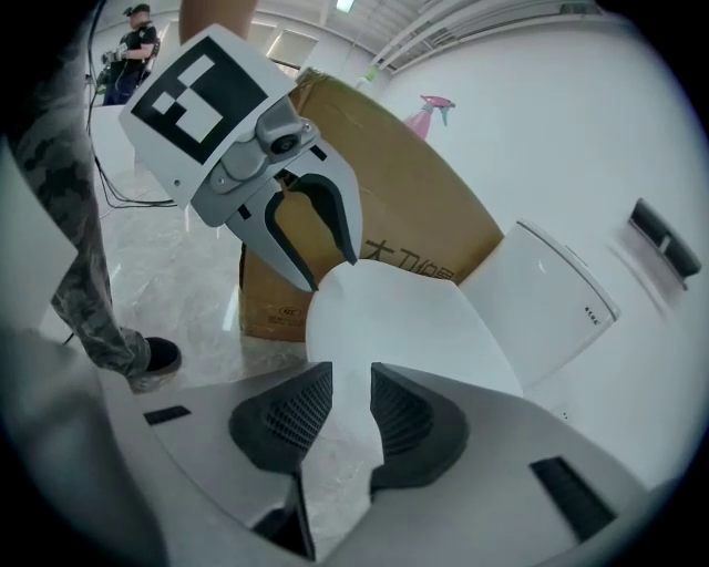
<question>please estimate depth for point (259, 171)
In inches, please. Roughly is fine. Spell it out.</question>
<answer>Four inches.</answer>
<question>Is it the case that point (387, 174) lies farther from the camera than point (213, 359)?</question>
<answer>Nope.</answer>
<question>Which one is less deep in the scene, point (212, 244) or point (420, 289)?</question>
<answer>Point (420, 289).</answer>
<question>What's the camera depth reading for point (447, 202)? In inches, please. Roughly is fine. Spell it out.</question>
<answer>Twelve inches.</answer>
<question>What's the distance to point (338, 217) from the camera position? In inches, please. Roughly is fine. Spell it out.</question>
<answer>Six inches.</answer>
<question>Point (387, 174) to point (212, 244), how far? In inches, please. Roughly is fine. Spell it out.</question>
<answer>Thirty-two inches.</answer>
